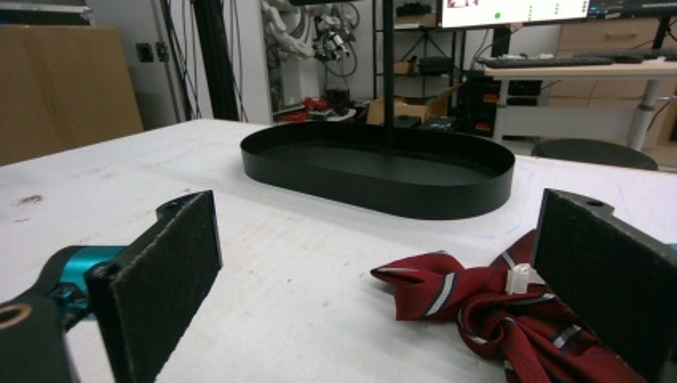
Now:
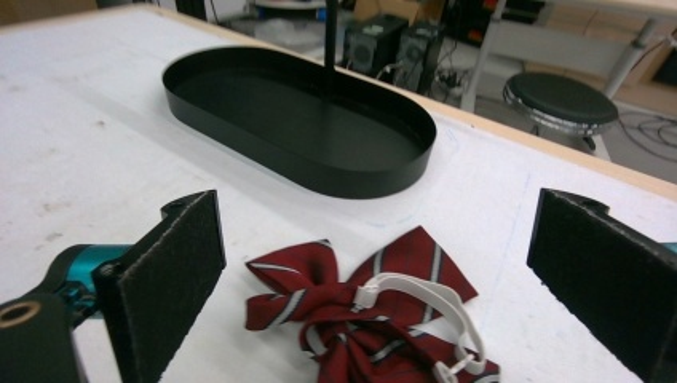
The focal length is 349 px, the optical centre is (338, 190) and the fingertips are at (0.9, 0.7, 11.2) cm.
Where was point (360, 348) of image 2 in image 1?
[536, 332]
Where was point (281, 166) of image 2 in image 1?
[367, 200]
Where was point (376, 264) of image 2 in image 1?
[507, 259]
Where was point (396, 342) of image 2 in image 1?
[570, 330]
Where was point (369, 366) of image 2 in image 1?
[557, 349]
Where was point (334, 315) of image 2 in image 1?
[495, 296]
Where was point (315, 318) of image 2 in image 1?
[476, 300]
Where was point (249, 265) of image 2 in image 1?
[376, 272]
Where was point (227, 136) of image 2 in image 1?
[308, 183]
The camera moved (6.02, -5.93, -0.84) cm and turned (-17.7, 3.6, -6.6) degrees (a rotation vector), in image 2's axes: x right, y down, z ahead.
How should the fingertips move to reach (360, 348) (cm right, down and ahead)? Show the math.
Same point in image 1: (536, 332)
Lens distortion: small
Corrected for the turn = (536, 332) rotated by (17.7, -3.6, 6.6) degrees = (484, 233)
Shift in x = 484 - 360 = 124 px
Pixels from centre = 484 - 338 = 146 px
Depth = (focal length × move right - pixels from centre × move ahead) / shift = (349 × 6.02 - 146 × (-0.84)) / 124 = (2100.98 - (-122.64)) / 124 = 2223.62 / 124 = 17.9 cm
Right of the camera = (x - centre x) × depth / focal length = (360 - 338) × 17.9 / 349 = 1.1 cm
Down from the camera = (y - centre y) × depth / focal length = (348 - 190) × 17.9 / 349 = 8.1 cm
From the fingertips = (right, down, depth) - fingertips = (1.1, 8.1, 17.9) - (0.9, 0.7, 11.2) = (0.2, 7.4, 6.7) cm
Would the fingertips close on that exact spot? no
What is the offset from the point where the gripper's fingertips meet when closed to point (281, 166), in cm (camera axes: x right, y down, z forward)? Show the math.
Same point in image 1: (367, 200)
Lens distortion: small
Corrected for the turn = (367, 200) rotated by (17.7, -3.6, 6.6) degrees = (351, 92)
Shift in y = 92 - 166 = -74 px
Pixels from centre = 92 - 190 = -98 px
Depth = (focal length × move down - pixels from centre × move ahead) / shift = (349 × (-5.93) - (-98) × (-0.84)) / (-74) = (-2069.57 - 82.32) / (-74) = -2151.89 / (-74) = 29.1 cm
Right of the camera = (x - centre x) × depth / focal length = (281 - 338) × 29.1 / 349 = -4.8 cm
Down from the camera = (y - centre y) × depth / focal length = (166 - 190) × 29.1 / 349 = -2.0 cm
From the fingertips = (right, down, depth) - fingertips = (-4.8, -2.0, 29.1) - (0.9, 0.7, 11.2) = (-5.7, -2.7, 17.9) cm
Would the fingertips close on that exact spot? no
